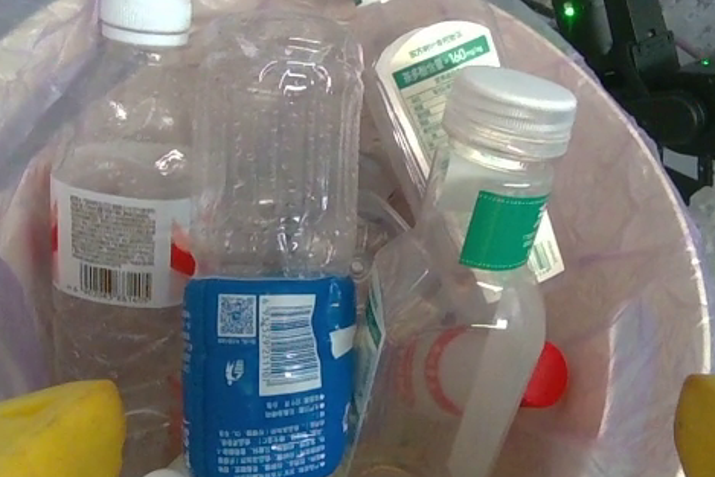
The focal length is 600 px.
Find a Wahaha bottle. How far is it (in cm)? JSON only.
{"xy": [275, 215], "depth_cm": 22.9}
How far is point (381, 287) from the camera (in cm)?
21.5
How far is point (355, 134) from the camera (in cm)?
23.1
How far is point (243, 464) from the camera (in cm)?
19.0
